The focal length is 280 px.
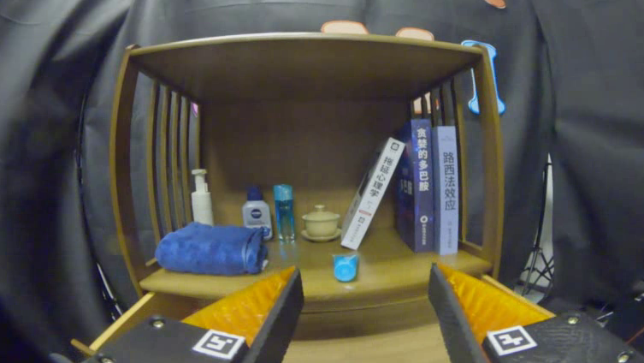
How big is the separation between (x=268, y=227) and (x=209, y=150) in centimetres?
26.0

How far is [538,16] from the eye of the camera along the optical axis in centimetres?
84.5

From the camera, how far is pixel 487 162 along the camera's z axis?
0.364 metres

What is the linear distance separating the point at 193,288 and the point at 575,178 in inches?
49.05

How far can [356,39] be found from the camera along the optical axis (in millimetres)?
336

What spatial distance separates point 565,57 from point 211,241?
4.759ft

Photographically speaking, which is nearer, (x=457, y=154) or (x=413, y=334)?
(x=413, y=334)

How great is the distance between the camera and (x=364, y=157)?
2.255ft

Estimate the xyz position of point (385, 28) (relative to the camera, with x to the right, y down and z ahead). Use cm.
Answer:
(17.6, -53.7, 72.4)

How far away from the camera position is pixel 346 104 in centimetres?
67.5

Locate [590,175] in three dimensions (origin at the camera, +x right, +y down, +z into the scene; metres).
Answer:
(0.975, -0.002, 0.676)

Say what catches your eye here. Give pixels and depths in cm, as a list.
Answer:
- folded blue towel (211, 249): 39.7 cm
- blue-capped bottle (257, 211): 60.3 cm
- lidded tea cup (321, 222): 57.5 cm
- wooden cabinet (487, 127): 35.9 cm
- white pump bottle (202, 197): 56.5 cm
- bench (397, 264): 43.2 cm

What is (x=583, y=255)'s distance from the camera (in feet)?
2.324

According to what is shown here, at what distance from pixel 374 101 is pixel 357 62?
0.894ft

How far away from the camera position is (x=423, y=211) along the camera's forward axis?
1.509 feet

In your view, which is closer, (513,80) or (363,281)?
(363,281)

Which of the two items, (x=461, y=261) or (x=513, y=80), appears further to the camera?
(x=513, y=80)

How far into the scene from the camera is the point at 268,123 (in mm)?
665
